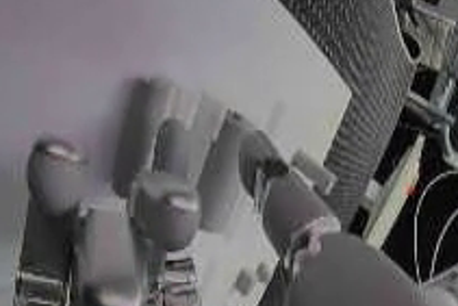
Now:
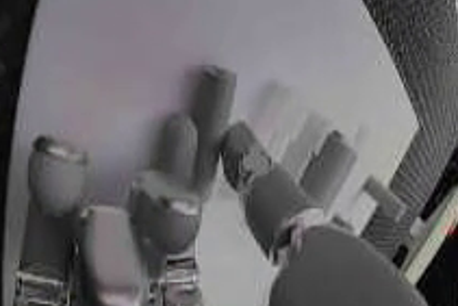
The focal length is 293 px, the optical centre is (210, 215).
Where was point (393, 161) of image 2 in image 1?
[328, 134]
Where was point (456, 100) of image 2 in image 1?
[393, 68]
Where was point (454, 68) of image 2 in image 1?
[388, 36]
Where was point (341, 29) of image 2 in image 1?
[245, 20]
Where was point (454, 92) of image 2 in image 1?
[390, 60]
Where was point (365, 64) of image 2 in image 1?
[279, 48]
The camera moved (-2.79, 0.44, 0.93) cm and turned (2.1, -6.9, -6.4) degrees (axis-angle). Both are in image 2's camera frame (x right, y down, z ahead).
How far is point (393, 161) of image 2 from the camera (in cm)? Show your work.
Match in image 1: (328, 134)
Lens distortion: too large to triangulate
Depth by eye: about 30.7 cm
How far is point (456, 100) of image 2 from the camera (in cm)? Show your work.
Match in image 1: (393, 68)
Lens distortion: too large to triangulate
Depth by eye: about 39.4 cm
